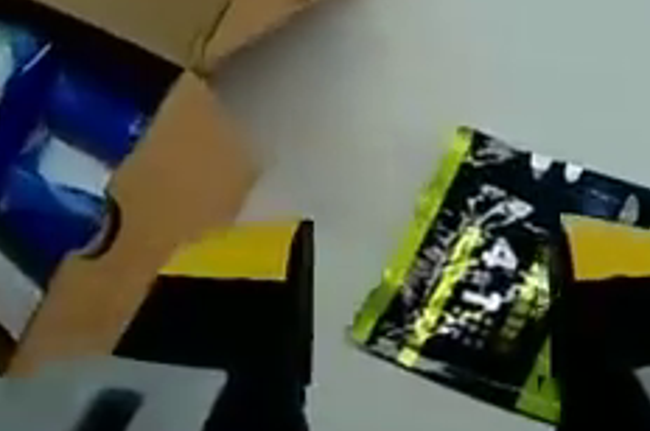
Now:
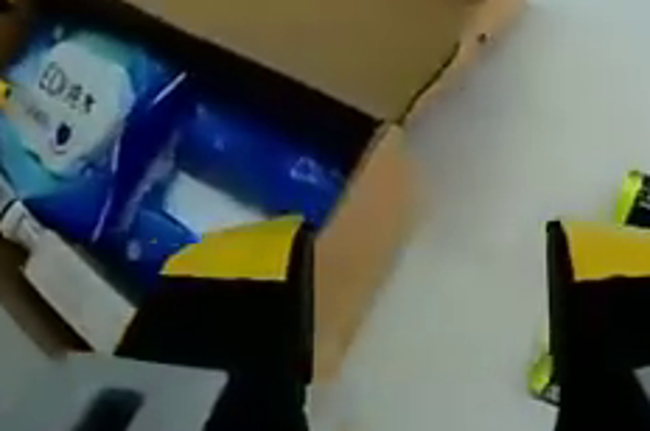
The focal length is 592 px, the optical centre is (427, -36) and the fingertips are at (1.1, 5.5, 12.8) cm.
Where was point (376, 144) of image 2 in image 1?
[171, 90]
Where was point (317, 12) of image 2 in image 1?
out of view
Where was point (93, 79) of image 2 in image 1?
out of view
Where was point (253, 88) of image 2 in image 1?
[102, 53]
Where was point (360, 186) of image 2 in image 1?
[156, 128]
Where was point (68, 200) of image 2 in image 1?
out of view
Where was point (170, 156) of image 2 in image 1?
[45, 124]
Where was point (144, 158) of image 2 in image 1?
[24, 126]
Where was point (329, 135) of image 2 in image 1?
[160, 91]
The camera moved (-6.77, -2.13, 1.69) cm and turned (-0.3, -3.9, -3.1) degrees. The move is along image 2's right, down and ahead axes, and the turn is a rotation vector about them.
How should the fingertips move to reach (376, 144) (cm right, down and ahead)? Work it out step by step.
In image 1: (171, 90)
Lens distortion: too large to triangulate
Estimated depth ≈ 20.1 cm
Right of the camera ≈ -1.8 cm
Down from the camera ≈ 6.3 cm
From the fingertips = (right, down, depth) - fingertips = (-1.8, 6.3, 20.1) - (1.1, 5.5, 12.8) = (-2.9, 0.8, 7.3) cm
Between the fingers? no
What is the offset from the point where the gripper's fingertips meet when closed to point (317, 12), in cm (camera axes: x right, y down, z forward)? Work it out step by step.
In image 1: out of view, so can't triangulate
Estimated depth ≈ 29.4 cm
Right of the camera = (x - centre x) × depth / focal length = (317 - 427) × 29.4 / 592 = -5.5 cm
Down from the camera = (y - centre y) × depth / focal length = (12 - (-36)) × 29.4 / 592 = 2.4 cm
From the fingertips = (right, down, depth) - fingertips = (-5.5, 2.4, 29.4) - (1.1, 5.5, 12.8) = (-6.6, -3.1, 16.6) cm
Between the fingers? no
